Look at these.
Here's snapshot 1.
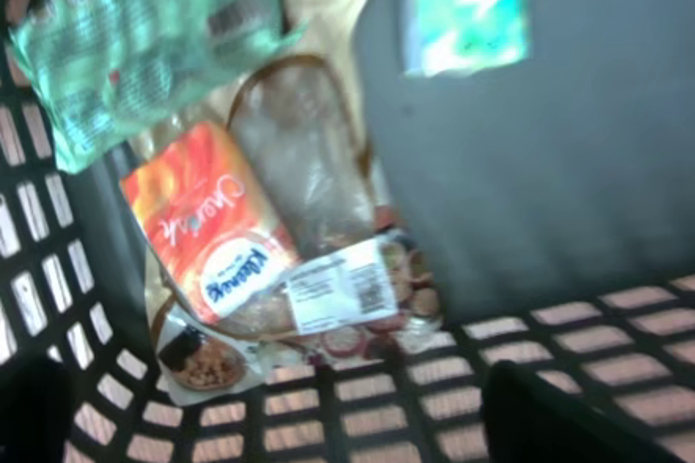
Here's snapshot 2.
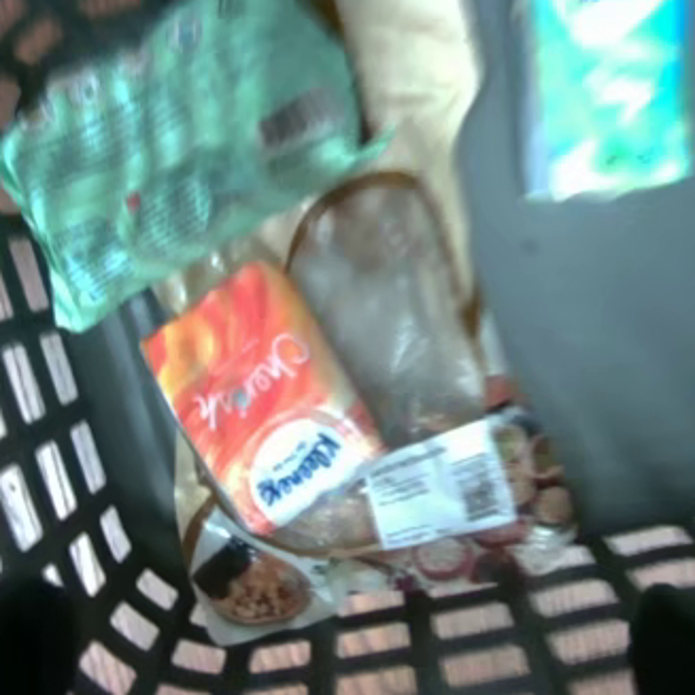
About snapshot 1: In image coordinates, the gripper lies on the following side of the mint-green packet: right.
